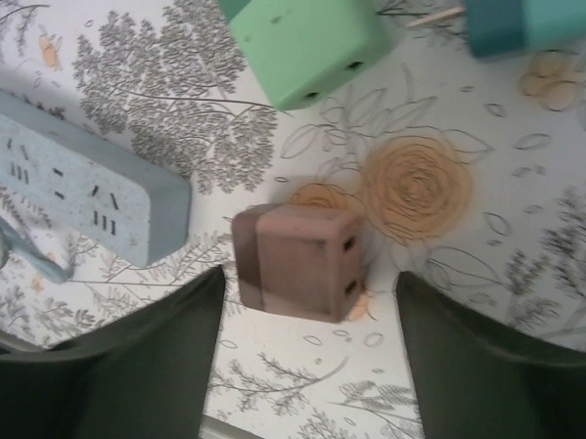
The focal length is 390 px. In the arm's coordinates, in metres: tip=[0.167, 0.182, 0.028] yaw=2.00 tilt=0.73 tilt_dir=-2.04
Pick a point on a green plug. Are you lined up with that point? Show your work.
Green plug: at (305, 45)
Going straight down, the gripper lands at: (310, 278)
Gap right in the picture ≈ 0.003 m
Gap up in the picture ≈ 0.081 m
Picture right, in the arm's axes = (cos(yaw), sin(yaw)) = (cos(2.00), sin(2.00)) = (-0.416, 0.909)
Picture up, in the arm's axes = (-sin(yaw), cos(yaw)) = (-0.909, -0.416)
Move = gap right × picture right + gap up × picture up = 0.003 × (-0.416, 0.909) + 0.081 × (-0.909, -0.416) = (-0.075, -0.031) m
Goal = tip + move = (0.167, 0.182) + (-0.075, -0.031) = (0.092, 0.151) m
Distance to move = √((-0.075)² + (-0.031)²) = 0.081 m
Lined up (within 0.02 m)? 0.081 ≥ 0.02, so no
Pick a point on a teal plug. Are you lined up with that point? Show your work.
Teal plug: at (505, 24)
Going straight down, the gripper lands at: (310, 278)
Gap right in the picture ≈ 0.058 m
Gap up in the picture ≈ 0.083 m
Picture right, in the arm's axes = (cos(yaw), sin(yaw)) = (cos(2.00), sin(2.00)) = (-0.416, 0.909)
Picture up, in the arm's axes = (-sin(yaw), cos(yaw)) = (-0.909, -0.416)
Move = gap right × picture right + gap up × picture up = 0.058 × (-0.416, 0.909) + 0.083 × (-0.909, -0.416) = (-0.100, 0.018) m
Goal = tip + move = (0.167, 0.182) + (-0.100, 0.018) = (0.067, 0.200) m
Distance to move = √((-0.100)² + 0.018²) = 0.102 m
Lined up (within 0.02 m)? 0.102 ≥ 0.02, so no
